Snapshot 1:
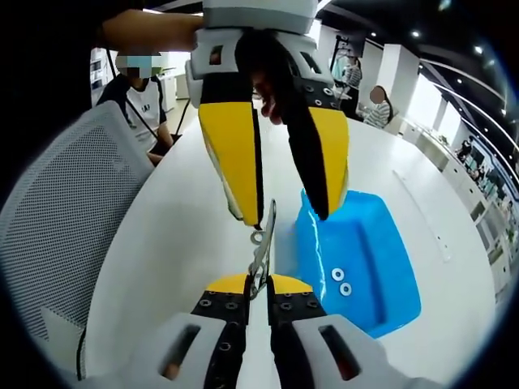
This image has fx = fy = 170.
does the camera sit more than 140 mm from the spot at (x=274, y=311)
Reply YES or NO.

NO

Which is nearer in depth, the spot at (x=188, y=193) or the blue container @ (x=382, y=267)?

The blue container @ (x=382, y=267)

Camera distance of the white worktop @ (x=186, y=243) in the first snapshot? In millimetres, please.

178 mm

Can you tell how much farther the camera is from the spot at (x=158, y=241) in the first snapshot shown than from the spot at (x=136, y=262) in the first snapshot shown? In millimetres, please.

26 mm

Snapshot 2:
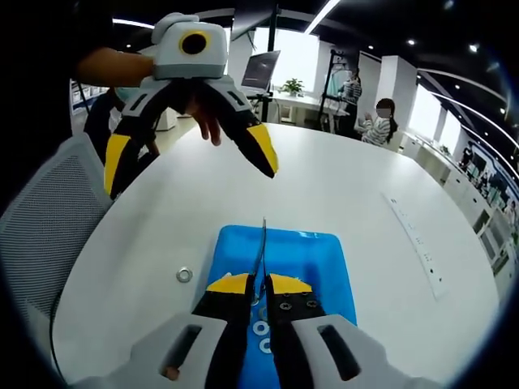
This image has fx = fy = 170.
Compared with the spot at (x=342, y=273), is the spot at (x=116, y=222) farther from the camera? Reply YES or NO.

YES

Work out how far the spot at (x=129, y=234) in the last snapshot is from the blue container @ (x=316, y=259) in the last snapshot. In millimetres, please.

256 mm

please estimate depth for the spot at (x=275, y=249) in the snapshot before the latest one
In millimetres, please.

188 mm

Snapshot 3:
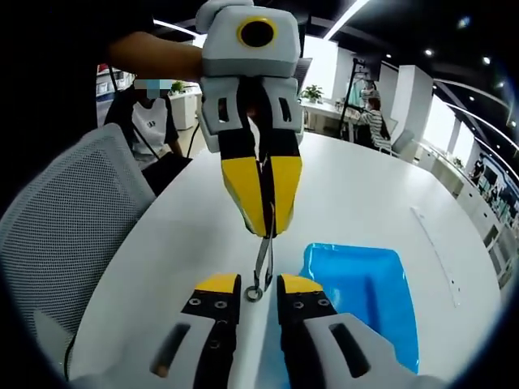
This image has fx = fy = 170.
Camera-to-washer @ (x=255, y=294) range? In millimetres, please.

161 mm

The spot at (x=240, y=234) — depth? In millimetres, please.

226 mm

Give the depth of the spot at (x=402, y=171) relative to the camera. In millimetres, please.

519 mm

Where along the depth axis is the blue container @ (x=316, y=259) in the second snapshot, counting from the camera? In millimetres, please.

181 mm

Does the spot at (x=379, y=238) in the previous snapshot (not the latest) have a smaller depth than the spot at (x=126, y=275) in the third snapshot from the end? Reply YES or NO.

NO

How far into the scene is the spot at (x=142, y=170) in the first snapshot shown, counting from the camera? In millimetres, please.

247 mm

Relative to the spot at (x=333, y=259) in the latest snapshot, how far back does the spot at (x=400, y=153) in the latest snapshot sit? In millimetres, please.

1285 mm

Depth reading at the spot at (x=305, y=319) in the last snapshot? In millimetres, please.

60 mm

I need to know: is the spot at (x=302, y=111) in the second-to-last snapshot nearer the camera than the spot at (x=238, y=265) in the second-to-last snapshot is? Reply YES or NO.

NO

